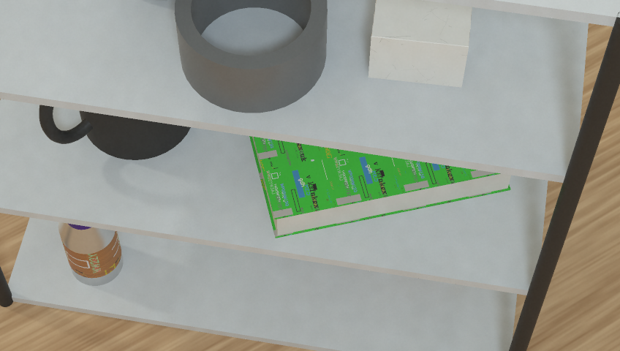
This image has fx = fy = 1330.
| the block @ (x=420, y=42) depth from viewpoint | 83.3 cm |
| the bottle @ (x=91, y=253) depth from viewpoint | 109.9 cm |
| the surface at (x=388, y=63) depth from viewpoint | 85.7 cm |
| the surface at (x=156, y=283) depth from viewpoint | 115.0 cm |
| the surface at (x=111, y=314) depth from viewpoint | 113.6 cm |
